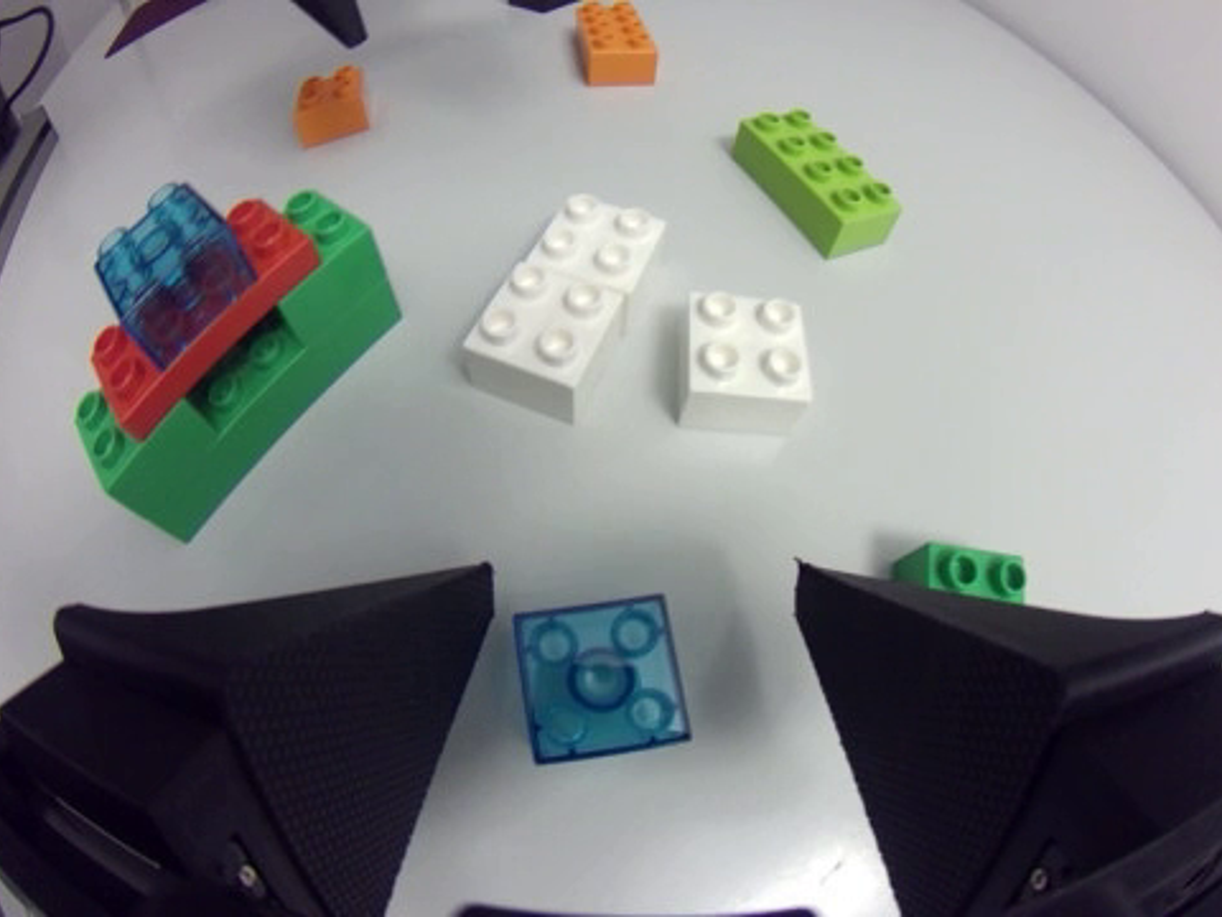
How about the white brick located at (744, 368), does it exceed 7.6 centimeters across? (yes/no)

no

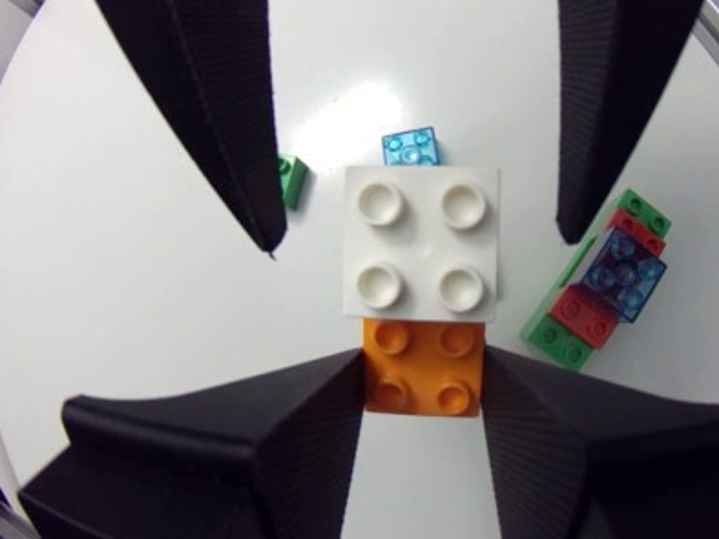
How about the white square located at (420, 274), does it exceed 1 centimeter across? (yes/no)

yes

